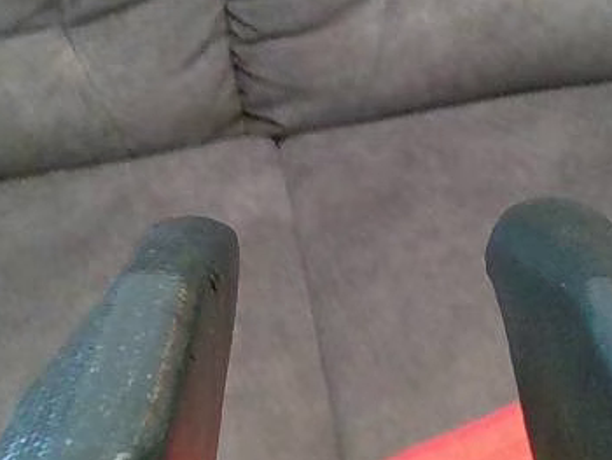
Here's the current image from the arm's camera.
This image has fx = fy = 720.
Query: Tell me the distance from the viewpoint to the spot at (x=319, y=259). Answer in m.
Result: about 0.522 m
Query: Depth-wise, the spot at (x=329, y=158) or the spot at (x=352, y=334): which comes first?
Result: the spot at (x=352, y=334)
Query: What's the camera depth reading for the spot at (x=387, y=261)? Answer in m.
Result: about 0.504 m
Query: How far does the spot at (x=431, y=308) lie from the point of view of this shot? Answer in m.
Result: about 0.463 m
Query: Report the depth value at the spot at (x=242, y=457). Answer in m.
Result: about 0.398 m
